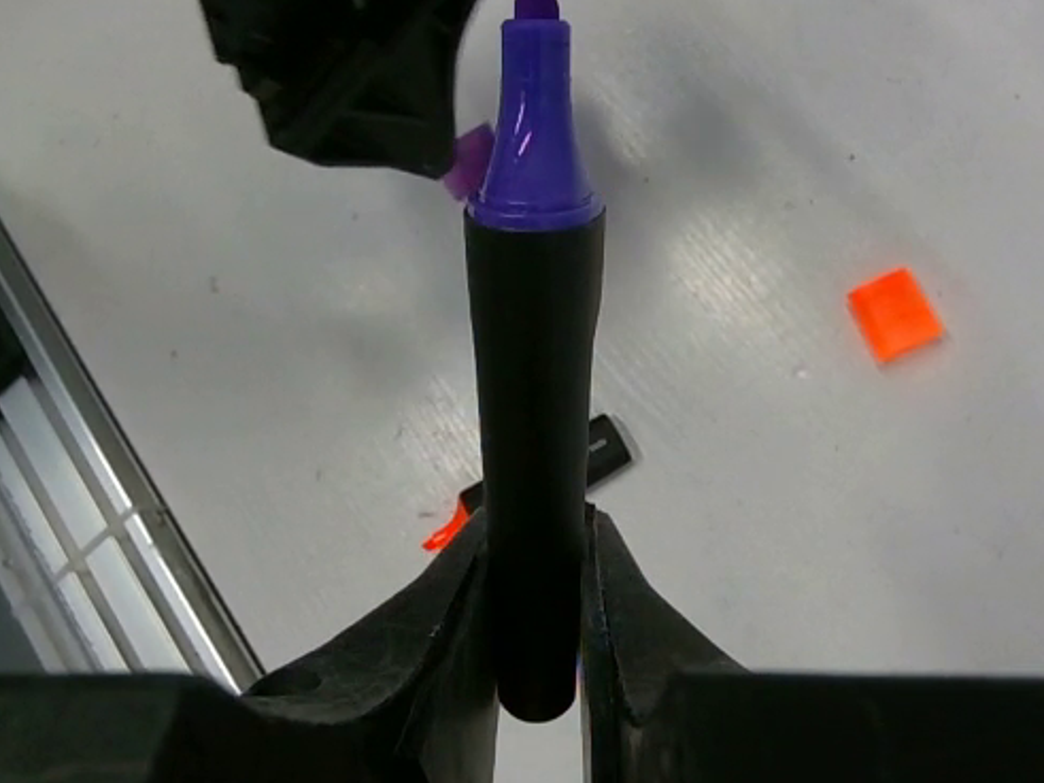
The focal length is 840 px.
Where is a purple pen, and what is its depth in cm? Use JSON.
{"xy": [534, 218], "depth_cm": 9.3}
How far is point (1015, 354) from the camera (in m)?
0.329
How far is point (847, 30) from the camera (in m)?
0.357
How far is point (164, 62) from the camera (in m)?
0.444
